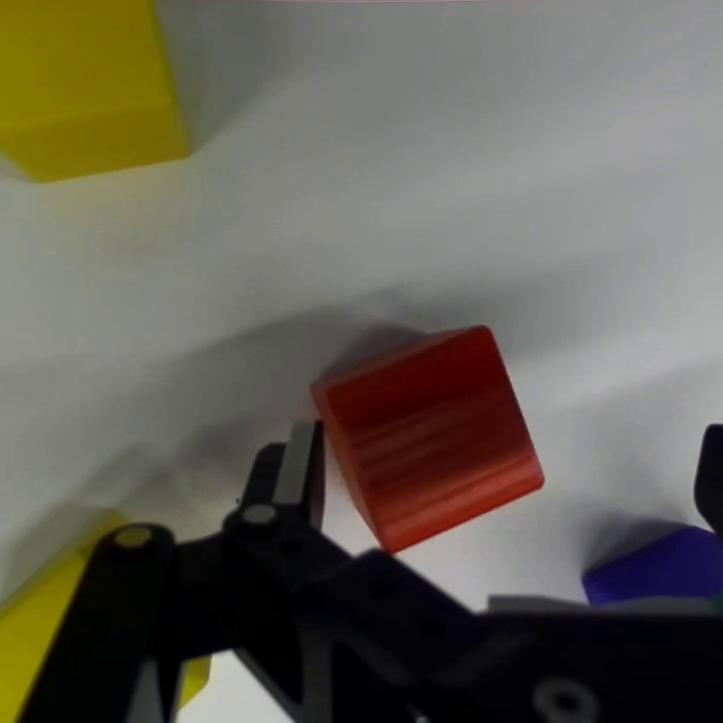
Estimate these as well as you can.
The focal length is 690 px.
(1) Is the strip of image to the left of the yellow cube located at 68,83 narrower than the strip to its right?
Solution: yes
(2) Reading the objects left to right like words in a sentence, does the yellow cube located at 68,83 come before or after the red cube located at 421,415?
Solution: before
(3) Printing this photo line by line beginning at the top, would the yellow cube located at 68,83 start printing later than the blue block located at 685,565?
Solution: no
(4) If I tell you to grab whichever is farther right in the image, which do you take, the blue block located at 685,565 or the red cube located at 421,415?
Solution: the blue block
